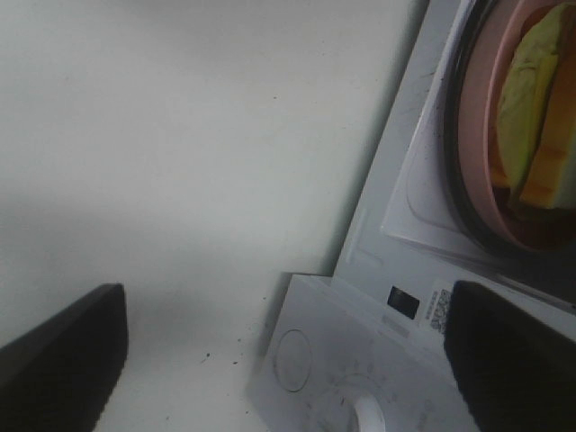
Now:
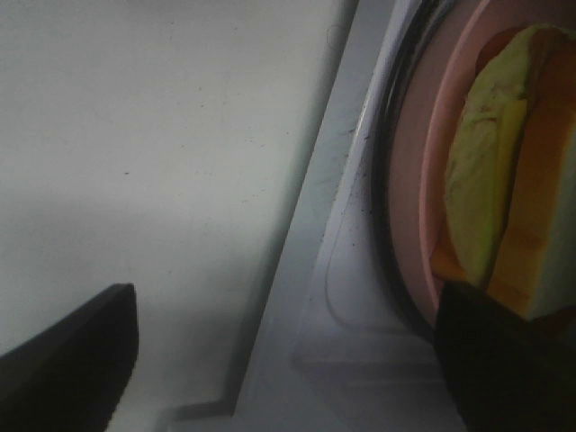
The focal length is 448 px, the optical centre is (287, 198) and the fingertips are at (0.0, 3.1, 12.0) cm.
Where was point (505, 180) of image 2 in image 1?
[540, 114]
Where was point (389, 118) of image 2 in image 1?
[459, 65]
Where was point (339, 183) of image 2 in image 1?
[422, 109]
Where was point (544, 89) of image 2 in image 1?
[571, 48]
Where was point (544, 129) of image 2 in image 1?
[570, 75]
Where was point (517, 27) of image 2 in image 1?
[550, 5]
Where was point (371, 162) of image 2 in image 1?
[444, 97]
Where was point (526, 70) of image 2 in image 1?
[557, 34]
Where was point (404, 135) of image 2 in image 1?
[474, 72]
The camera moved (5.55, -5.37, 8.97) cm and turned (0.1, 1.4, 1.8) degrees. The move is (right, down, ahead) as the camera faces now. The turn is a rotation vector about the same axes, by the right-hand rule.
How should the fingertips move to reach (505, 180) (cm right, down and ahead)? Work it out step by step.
In image 1: (540, 114)
Lens distortion: small
Corrected for the turn = (540, 114) rotated by (-0.1, -1.4, -1.8) degrees = (523, 108)
Shift in y = 108 - 180 = -72 px
Pixels from centre = 108 - 198 = -90 px
Depth = (focal length * move down - pixels from centre * move ahead) / shift = (448 * (-5.37) - (-90) * 8.97) / (-72) = (-2405.76 - (-807.3)) / (-72) = -1598.46 / (-72) = 22.2 cm
Right of the camera: about 10.6 cm
Down from the camera: about -0.9 cm
Offset = (right, down, depth) - fingertips = (10.6, -0.9, 22.2) - (0.0, 3.1, 12.0) = (10.6, -4.0, 10.2) cm
Between the fingers? no
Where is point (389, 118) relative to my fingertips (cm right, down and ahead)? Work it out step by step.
In image 1: (459, 65)
Lens distortion: small
Corrected for the turn = (459, 65) rotated by (-0.1, -1.4, -1.8) degrees = (442, 62)
Shift in y = 62 - 118 = -56 px
Pixels from centre = 62 - 198 = -136 px
Depth = (focal length * move down - pixels from centre * move ahead) / shift = (448 * (-5.37) - (-136) * 8.97) / (-56) = (-2405.76 - (-1219.92)) / (-56) = -1185.84 / (-56) = 21.2 cm
Right of the camera = (x - centre x) * depth / focal length = (389 - 287) * 21.2 / 448 = 4.8 cm
Down from the camera = (y - centre y) * depth / focal length = (118 - 198) * 21.2 / 448 = -3.8 cm
Offset = (right, down, depth) - fingertips = (4.8, -3.8, 21.2) - (0.0, 3.1, 12.0) = (4.8, -6.9, 9.2) cm
Between the fingers? no
